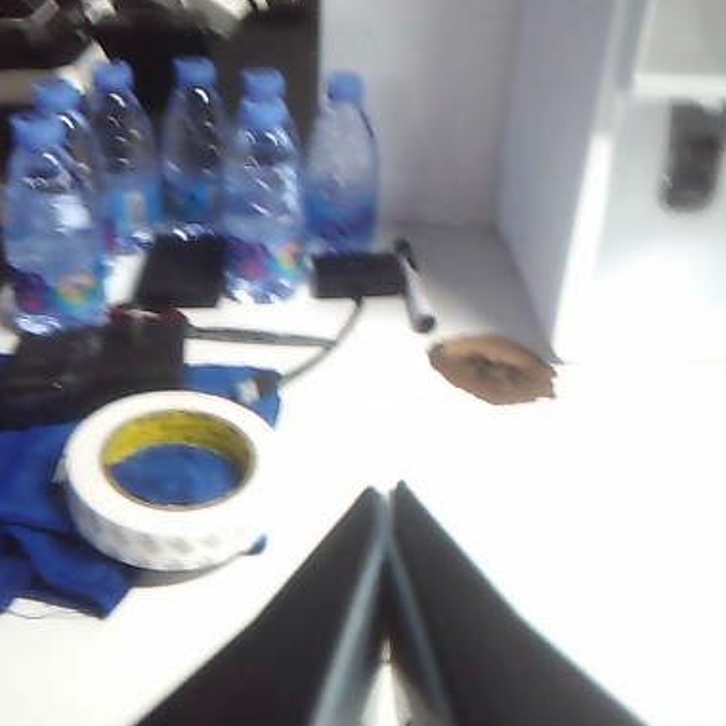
<question>Suppose a toy car drives from the bottle seen at [50, 230] straight to the photo's left side. Does it have to cross the middle of the photo?</question>
<answer>no</answer>
<question>If this photo were turned upside down, which would then appear lower in it: the bottle seen at [50, 230] or the tape roll?</question>
<answer>the bottle</answer>
